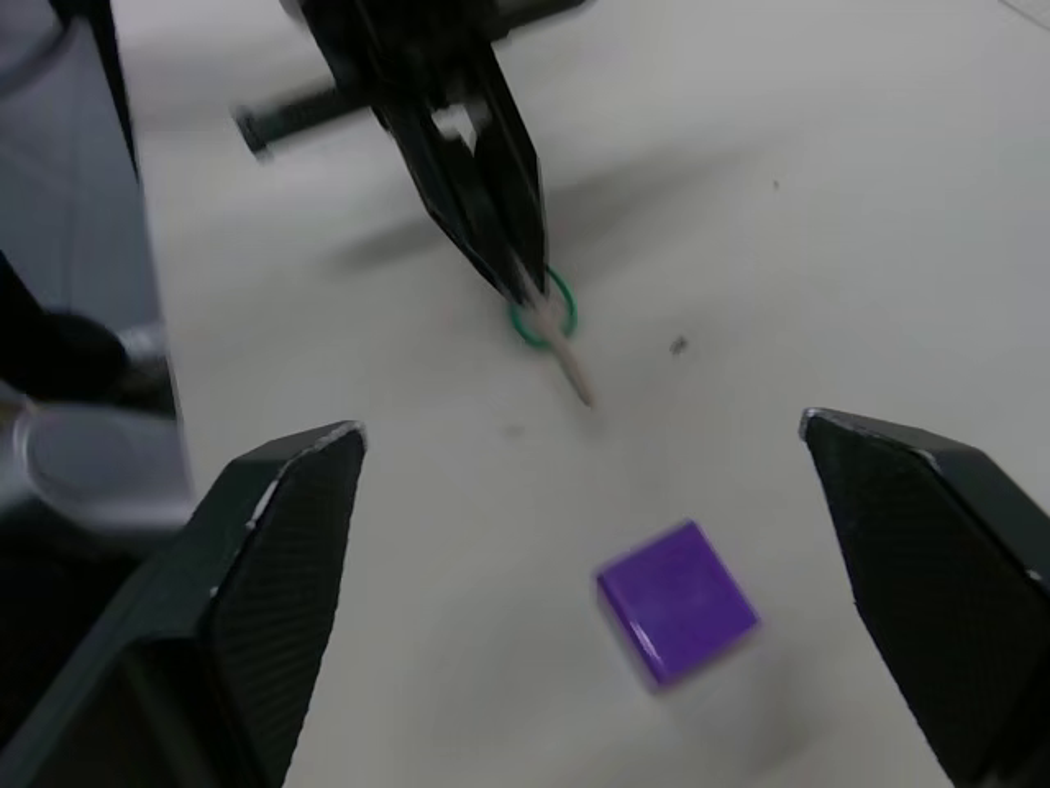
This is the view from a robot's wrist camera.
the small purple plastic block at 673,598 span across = 2.9 cm
